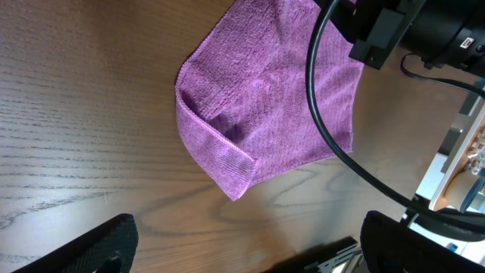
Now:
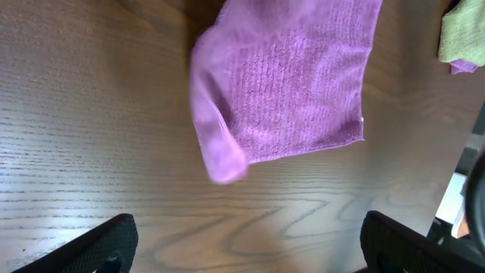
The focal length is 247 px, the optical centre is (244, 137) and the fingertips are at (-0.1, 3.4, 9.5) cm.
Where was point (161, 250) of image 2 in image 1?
[148, 214]
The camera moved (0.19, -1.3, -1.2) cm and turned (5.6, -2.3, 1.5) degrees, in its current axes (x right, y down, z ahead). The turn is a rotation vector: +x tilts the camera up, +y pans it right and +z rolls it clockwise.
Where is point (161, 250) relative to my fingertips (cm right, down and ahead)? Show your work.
In image 1: (148, 214)
Lens distortion: small
Corrected for the turn = (148, 214) rotated by (-5.6, 2.3, -1.5) degrees = (158, 242)
Parallax in y = 242 - 250 = -8 px, too small to triangulate
Estimated depth ≈ 26.2 cm
Right of the camera ≈ -8.9 cm
Down from the camera ≈ 12.2 cm
From the fingertips = (right, down, depth) - fingertips = (-8.9, 12.2, 26.2) - (-0.1, 3.4, 9.5) = (-8.8, 8.8, 16.7) cm
Between the fingers? no
